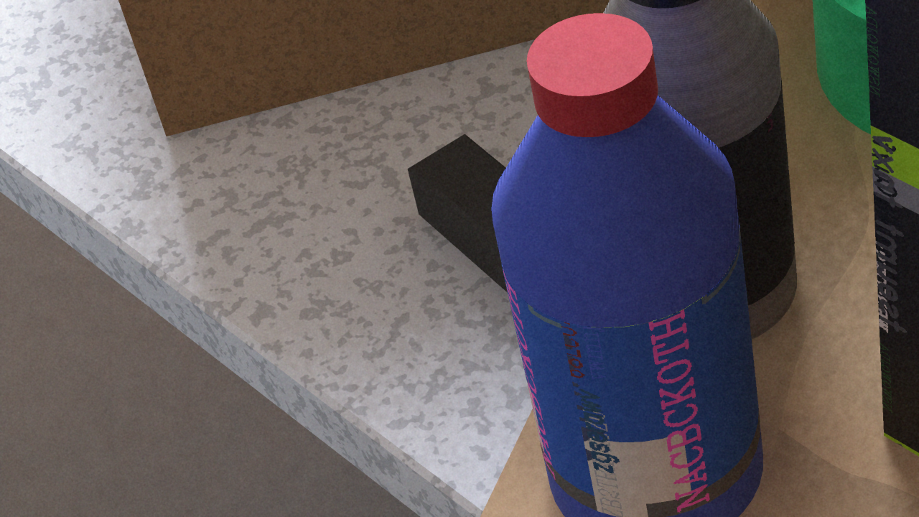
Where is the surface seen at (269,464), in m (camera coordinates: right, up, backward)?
(-0.127, -0.138, -1.460)

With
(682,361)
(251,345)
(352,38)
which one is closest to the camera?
(682,361)

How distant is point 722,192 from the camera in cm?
53.8

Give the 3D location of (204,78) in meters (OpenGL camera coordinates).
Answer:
(-0.088, 0.062, -0.749)

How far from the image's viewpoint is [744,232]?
0.621 m

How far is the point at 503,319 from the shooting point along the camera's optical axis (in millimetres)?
675

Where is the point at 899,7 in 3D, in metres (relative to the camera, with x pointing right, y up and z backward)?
(0.101, 0.057, -0.499)

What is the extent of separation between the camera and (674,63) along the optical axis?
58.2 cm

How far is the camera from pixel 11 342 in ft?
4.092

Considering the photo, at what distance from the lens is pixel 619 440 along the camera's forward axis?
0.570 meters

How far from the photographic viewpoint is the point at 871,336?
64.5cm

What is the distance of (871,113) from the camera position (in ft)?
1.742

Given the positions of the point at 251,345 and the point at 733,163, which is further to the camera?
the point at 251,345

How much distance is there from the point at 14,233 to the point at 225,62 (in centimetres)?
49.8

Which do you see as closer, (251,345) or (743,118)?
(743,118)

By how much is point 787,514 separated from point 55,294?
72.7 cm

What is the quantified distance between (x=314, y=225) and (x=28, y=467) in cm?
63.5

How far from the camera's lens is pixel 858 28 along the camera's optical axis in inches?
26.65

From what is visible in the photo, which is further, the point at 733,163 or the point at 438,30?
the point at 438,30

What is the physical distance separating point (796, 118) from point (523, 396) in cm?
14.2

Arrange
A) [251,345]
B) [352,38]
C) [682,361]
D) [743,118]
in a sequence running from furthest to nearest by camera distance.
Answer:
[352,38] > [251,345] > [743,118] > [682,361]

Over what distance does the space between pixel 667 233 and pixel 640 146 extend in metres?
0.023

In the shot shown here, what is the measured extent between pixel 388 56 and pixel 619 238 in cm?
25.1
